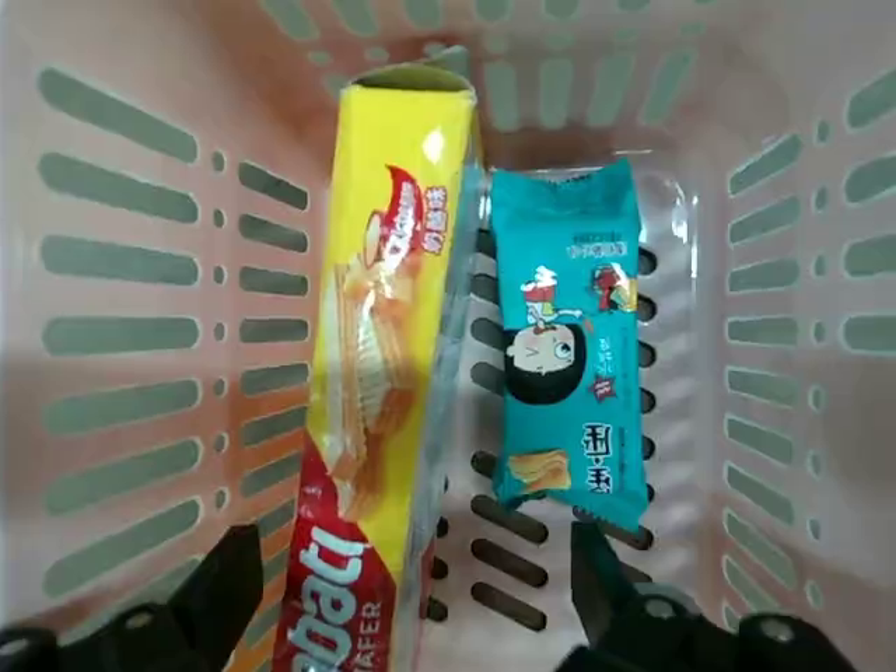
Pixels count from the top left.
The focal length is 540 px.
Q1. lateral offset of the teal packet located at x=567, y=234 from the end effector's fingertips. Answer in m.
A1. 0.048m to the right

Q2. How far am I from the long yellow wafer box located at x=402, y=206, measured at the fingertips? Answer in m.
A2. 0.090m

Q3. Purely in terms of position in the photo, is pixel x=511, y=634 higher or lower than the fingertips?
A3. lower

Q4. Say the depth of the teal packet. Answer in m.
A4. 0.184m

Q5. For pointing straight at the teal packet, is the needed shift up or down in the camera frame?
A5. up

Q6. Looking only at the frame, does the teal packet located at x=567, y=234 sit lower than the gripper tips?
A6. no

